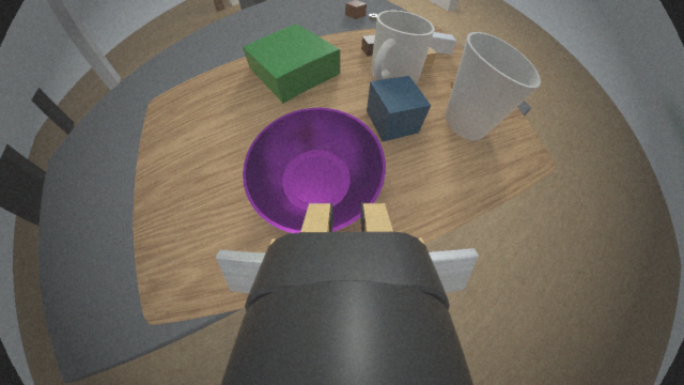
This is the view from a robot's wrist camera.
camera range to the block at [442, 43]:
31.1 cm
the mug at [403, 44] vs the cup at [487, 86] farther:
the mug
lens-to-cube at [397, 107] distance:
21.3 cm
